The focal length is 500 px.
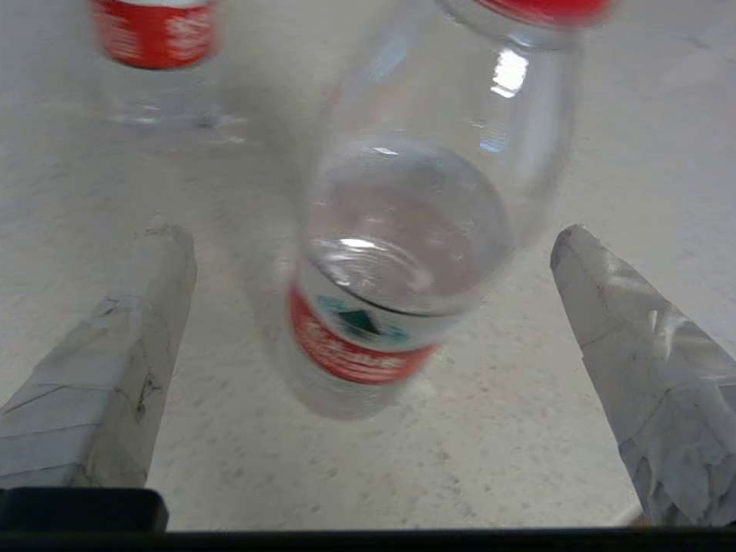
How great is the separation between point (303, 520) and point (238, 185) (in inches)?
7.10

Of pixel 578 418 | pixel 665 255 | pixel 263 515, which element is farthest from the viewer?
pixel 665 255

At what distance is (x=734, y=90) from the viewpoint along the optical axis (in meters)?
0.43

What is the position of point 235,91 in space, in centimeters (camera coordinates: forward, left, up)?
(32.0, 8.8, 12.2)

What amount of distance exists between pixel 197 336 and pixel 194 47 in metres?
0.15

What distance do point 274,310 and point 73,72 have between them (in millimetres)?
205

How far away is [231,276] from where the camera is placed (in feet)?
0.83

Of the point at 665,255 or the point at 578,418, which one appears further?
the point at 665,255

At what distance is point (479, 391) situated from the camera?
0.831ft

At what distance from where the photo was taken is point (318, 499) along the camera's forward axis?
0.697ft

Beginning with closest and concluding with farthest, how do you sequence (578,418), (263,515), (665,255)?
(263,515) → (578,418) → (665,255)

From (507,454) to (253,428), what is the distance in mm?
121

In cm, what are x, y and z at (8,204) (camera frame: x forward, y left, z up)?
(24.4, 18.8, 3.8)

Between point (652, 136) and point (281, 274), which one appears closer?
point (281, 274)

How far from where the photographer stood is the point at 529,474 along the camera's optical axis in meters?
0.24

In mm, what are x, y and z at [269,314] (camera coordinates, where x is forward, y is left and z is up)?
(249, 51, -20)

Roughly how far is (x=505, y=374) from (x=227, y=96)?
240 mm

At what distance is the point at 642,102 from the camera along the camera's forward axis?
398 mm

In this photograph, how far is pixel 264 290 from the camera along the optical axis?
255 millimetres

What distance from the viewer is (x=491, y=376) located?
258 mm

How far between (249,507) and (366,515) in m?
0.05

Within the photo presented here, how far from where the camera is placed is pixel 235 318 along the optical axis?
243 mm

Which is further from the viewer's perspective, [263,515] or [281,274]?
[281,274]
